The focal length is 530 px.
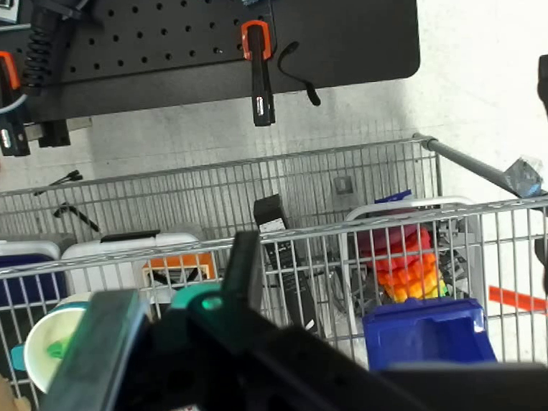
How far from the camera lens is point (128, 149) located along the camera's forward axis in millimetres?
1337

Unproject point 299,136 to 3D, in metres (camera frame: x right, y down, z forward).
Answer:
(0.064, -0.173, 1.319)

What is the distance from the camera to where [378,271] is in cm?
105.8

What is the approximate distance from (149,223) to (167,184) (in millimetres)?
110

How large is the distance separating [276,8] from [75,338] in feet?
1.653

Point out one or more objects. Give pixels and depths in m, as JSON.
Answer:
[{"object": "bowl", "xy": [40, 347], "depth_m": 0.649}]

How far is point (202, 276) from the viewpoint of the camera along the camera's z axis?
3.447 ft

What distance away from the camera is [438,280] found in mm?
1026

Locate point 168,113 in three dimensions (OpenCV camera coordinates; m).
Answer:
(-0.256, -0.225, 1.309)

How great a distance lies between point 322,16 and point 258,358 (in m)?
0.510

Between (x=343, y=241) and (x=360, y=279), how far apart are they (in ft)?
0.358

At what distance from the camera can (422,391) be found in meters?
0.083

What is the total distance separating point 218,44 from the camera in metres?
0.563

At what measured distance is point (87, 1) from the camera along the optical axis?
558mm

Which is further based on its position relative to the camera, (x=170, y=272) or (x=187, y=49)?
(x=170, y=272)

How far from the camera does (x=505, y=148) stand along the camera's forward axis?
131.0 cm

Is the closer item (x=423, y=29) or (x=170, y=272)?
(x=170, y=272)

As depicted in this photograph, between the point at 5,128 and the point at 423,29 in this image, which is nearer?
the point at 5,128
